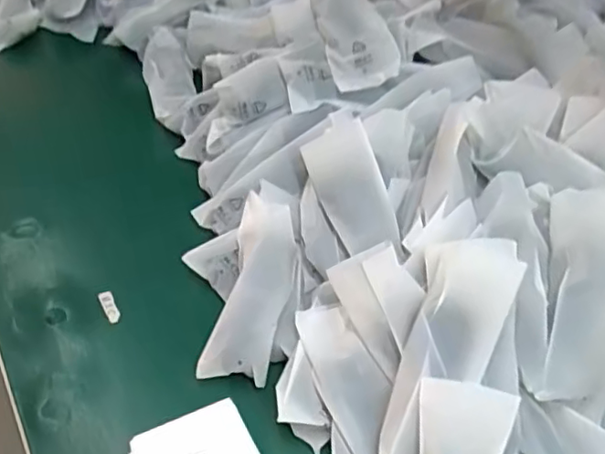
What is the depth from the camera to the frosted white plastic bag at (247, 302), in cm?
45.4
